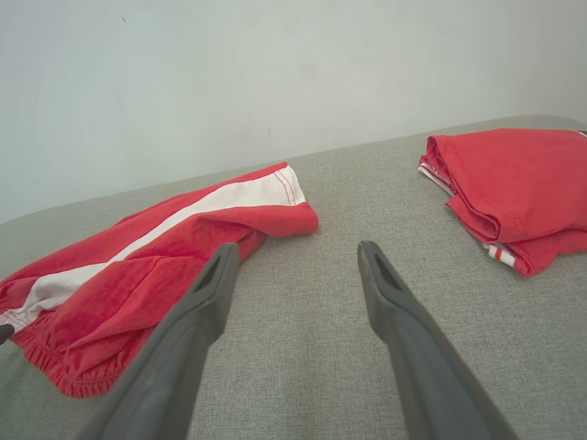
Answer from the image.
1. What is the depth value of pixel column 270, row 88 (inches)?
22.7 inches
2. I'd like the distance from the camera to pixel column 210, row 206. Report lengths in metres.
0.269 metres
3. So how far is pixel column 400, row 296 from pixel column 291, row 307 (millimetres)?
157 millimetres
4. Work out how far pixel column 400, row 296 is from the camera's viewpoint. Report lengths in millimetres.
80 millimetres
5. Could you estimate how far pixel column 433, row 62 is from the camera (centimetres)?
52.9 centimetres
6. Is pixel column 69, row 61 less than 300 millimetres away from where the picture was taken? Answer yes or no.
no
